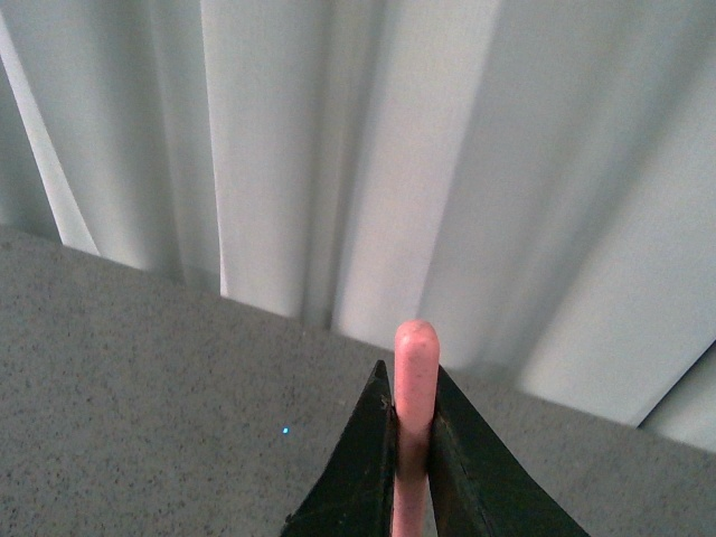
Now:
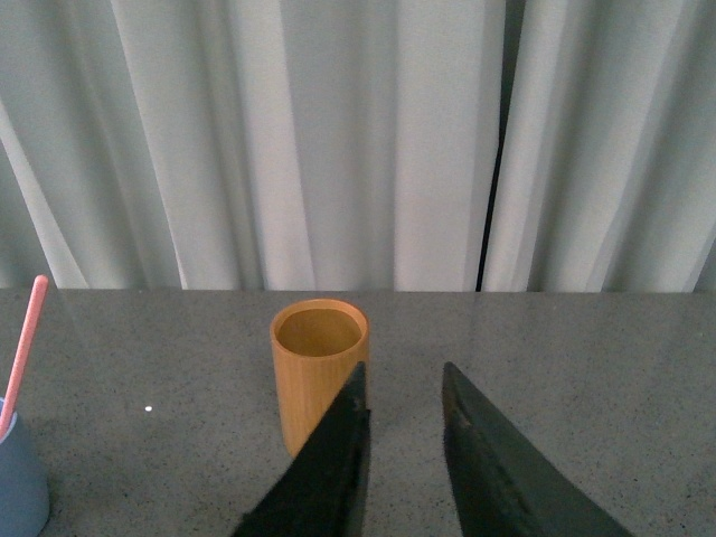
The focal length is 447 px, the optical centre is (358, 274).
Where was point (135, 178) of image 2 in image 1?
[184, 120]
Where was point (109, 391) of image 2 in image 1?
[60, 478]
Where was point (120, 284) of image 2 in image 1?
[142, 259]
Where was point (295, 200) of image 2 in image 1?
[417, 227]
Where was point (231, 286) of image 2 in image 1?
[286, 310]
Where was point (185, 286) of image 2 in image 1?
[224, 292]
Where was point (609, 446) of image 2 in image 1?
out of view
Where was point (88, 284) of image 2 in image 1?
[101, 251]
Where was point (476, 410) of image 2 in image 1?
on the gripper
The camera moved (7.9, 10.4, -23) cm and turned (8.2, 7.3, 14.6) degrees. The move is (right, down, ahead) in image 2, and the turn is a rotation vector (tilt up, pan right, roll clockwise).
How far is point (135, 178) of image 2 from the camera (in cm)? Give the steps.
Same point in image 1: (184, 120)
Lens distortion: small
Without the rotation = (184, 120) rotated by (-8.2, -7.3, -14.6) degrees = (95, 237)
Disparity in y = 237 - 178 = 59 px
Pixels from centre = 237 - 274 = -37 px
Depth = (focal length * move down - pixels from centre * move ahead) / disparity = (447 * 10.4 - (-37) * (-23)) / 59 = (4648.8 - 851) / 59 = 3797.8 / 59 = 64.4 cm
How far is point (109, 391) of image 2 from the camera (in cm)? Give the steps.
Same point in image 1: (60, 478)
Lens distortion: small
Without the rotation = (60, 478) rotated by (-8.2, -7.3, -14.6) degrees = (19, 681)
Disparity in y = 681 - 391 = 290 px
Pixels from centre = 681 - 274 = 407 px
Depth = (focal length * move down - pixels from centre * move ahead) / disparity = (447 * 10.4 - 407 * (-23)) / 290 = (4648.8 - (-9361)) / 290 = 14009.8 / 290 = 48.3 cm
